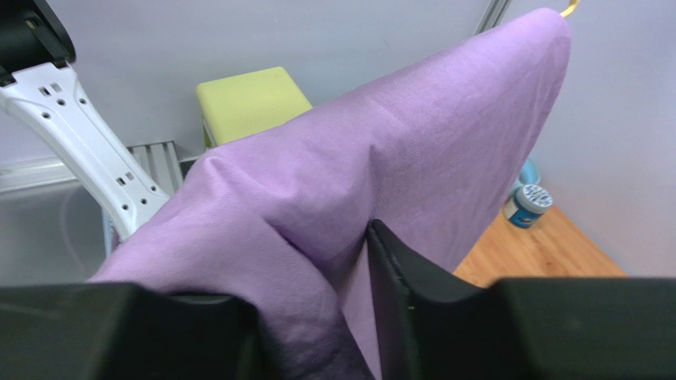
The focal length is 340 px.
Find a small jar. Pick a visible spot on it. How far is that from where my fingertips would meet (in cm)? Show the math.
Where the fingertips would meet: pixel (332, 228), depth ~ 14.9 cm
Small jar: pixel (531, 201), depth ~ 66.0 cm
Ahead = object depth - fingertip depth = 66.0 - 14.9 = 51.1 cm
Right of the fingertips ~ 38.6 cm
Down from the fingertips ~ 0.7 cm
Distance = sqrt(ahead**2 + right**2 + down**2) = sqrt(51.1**2 + 38.6**2 + 0.7**2) = 64.0 cm
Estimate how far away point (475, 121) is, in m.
0.15
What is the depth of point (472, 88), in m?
0.15
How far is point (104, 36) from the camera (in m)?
0.50
